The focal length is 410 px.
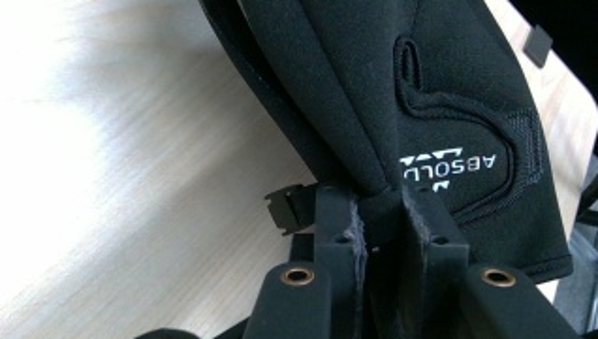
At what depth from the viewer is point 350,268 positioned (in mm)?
75

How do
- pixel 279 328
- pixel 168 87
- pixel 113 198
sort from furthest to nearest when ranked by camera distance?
pixel 168 87 > pixel 113 198 > pixel 279 328

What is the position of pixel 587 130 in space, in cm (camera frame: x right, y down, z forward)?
(22.8, -3.1, 30.2)

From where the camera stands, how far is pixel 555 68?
0.316 meters

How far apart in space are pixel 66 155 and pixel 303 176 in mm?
89

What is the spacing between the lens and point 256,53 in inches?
3.71

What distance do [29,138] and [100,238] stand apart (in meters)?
0.041

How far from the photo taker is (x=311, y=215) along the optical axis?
9.7 centimetres

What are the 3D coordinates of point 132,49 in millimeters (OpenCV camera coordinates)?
(-67, -48, 172)

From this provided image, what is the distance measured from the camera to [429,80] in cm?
12.7

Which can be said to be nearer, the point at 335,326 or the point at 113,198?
the point at 335,326

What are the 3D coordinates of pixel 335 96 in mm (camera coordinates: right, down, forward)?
(8, -16, 89)

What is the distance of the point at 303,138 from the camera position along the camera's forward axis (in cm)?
9.6

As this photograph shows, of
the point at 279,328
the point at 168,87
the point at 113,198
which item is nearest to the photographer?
the point at 279,328

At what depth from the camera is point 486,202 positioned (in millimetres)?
149

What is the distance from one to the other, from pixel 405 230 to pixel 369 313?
0.021 metres

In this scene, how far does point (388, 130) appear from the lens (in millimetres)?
93

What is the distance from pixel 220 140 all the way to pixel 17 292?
3.31 inches

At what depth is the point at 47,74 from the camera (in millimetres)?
155

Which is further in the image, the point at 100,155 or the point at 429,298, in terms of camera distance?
the point at 100,155

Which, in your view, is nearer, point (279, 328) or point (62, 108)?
point (279, 328)

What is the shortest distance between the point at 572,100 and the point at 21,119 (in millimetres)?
354
